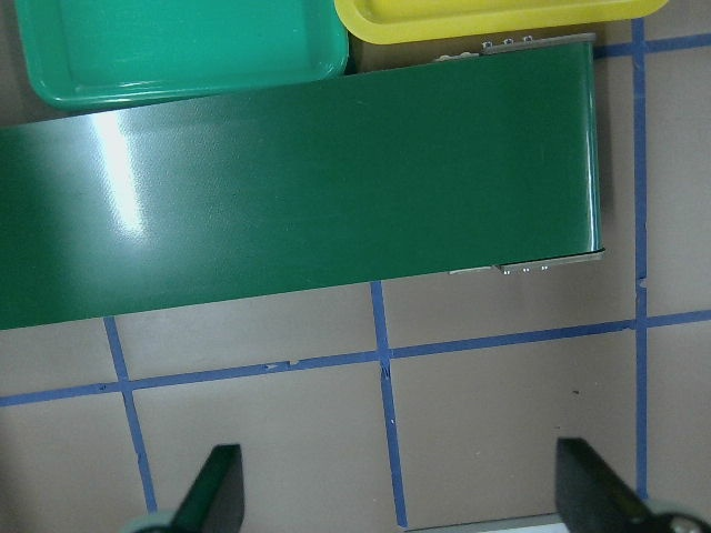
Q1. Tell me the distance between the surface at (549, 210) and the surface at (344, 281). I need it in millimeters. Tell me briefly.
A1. Close to 159 millimeters.

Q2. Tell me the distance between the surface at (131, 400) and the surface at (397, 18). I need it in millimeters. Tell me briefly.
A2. Close to 415 millimeters.

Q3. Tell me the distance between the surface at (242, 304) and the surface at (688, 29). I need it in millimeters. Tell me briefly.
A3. Close to 442 millimeters.

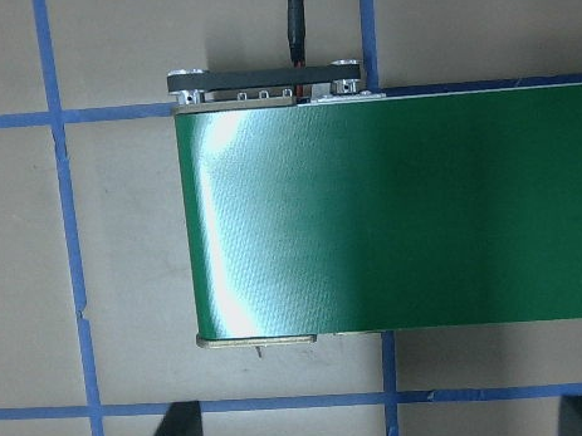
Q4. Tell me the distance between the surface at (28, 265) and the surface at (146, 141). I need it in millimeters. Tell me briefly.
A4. Close to 139 millimeters.

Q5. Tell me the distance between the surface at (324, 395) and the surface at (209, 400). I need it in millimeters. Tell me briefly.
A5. Close to 93 millimeters.

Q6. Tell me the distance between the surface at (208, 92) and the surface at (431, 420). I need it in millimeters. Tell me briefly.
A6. Close to 306 millimeters.

